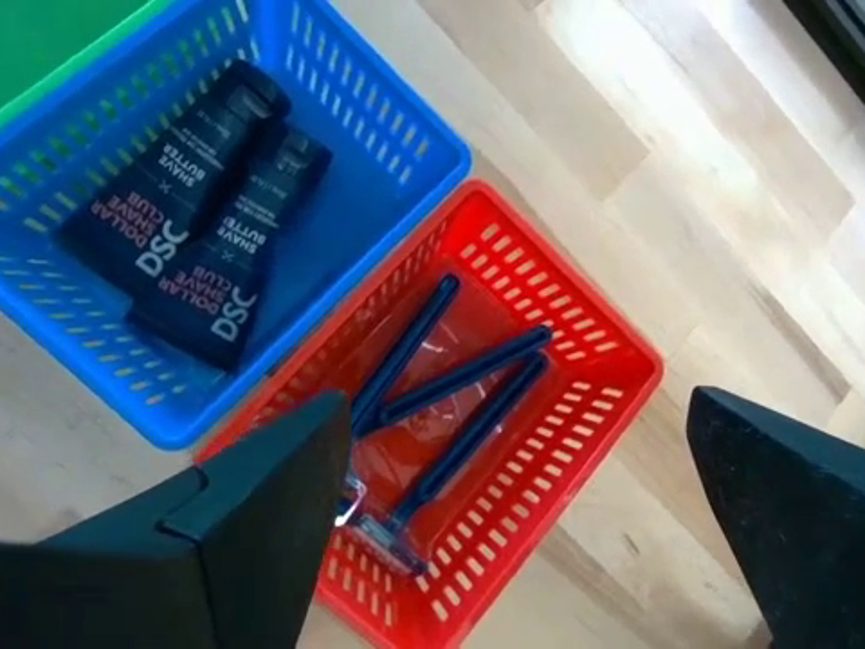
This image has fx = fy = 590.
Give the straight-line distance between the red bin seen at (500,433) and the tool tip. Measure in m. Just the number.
0.171
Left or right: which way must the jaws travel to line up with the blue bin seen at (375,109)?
left
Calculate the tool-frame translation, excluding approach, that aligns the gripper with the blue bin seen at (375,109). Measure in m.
left 0.053 and up 0.054
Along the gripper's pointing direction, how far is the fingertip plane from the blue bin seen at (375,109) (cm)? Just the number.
16.0
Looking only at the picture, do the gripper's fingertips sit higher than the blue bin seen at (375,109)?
no
